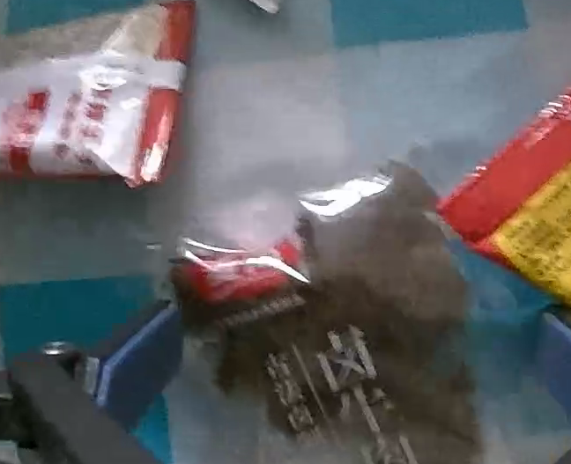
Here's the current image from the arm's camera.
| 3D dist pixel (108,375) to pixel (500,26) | 0.13 meters |
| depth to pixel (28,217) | 0.18 meters |
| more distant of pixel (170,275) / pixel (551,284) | pixel (170,275) |
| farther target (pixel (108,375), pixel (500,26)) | pixel (500,26) |
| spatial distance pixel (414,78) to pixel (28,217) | 0.12 meters |
